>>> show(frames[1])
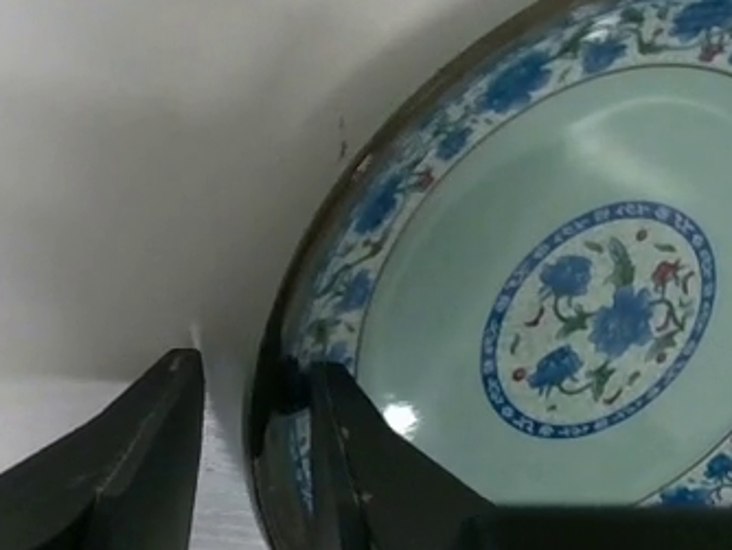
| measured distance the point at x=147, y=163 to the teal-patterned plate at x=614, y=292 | 4 inches. |
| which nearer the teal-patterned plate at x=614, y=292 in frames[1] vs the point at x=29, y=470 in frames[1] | The point at x=29, y=470 in frames[1]. |
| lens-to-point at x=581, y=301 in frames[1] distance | 7 inches. |
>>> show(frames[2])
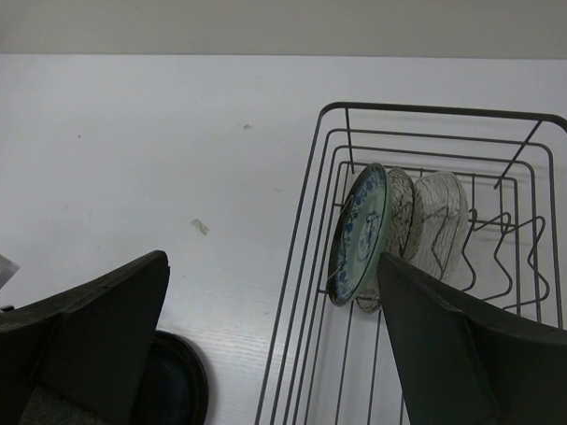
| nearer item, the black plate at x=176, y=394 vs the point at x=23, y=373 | The point at x=23, y=373. |
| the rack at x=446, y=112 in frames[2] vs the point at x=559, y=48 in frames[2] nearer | The rack at x=446, y=112 in frames[2]. |
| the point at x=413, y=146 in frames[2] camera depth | 19 inches. |
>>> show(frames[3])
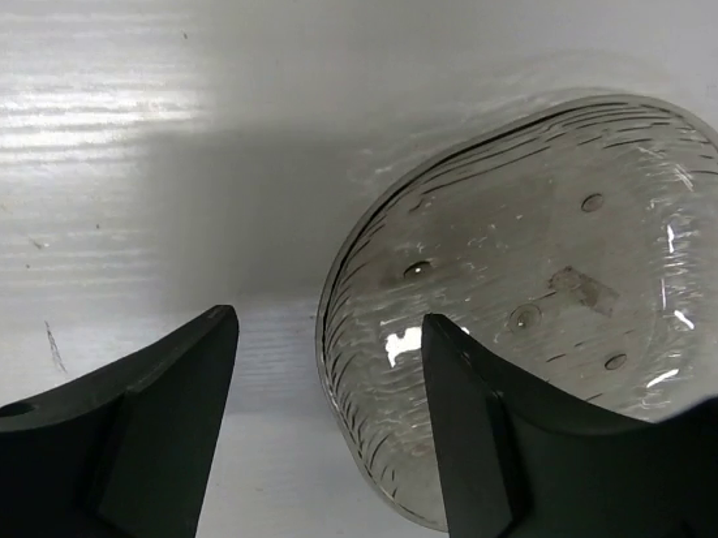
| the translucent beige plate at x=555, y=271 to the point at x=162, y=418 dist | 5 inches. |
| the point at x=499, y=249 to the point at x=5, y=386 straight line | 6 inches. |
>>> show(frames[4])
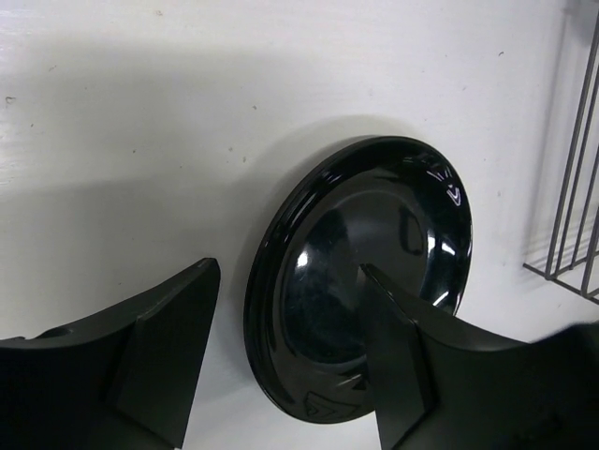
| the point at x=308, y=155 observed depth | 6 inches. |
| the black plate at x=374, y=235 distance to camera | 8 inches. |
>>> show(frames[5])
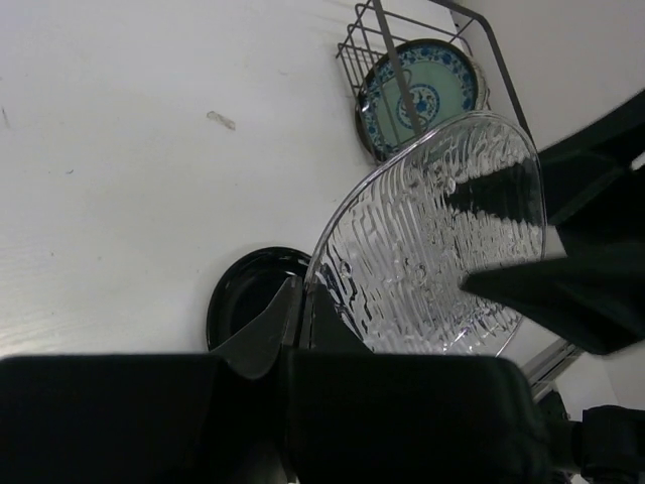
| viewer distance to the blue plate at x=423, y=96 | 18 inches. |
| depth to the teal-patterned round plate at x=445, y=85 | 18 inches. |
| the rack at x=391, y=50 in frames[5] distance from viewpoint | 16 inches. |
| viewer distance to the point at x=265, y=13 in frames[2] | 21 inches. |
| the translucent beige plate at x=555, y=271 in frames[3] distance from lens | 7 inches. |
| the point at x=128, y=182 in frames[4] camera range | 5 inches. |
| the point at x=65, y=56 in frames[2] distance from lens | 27 inches. |
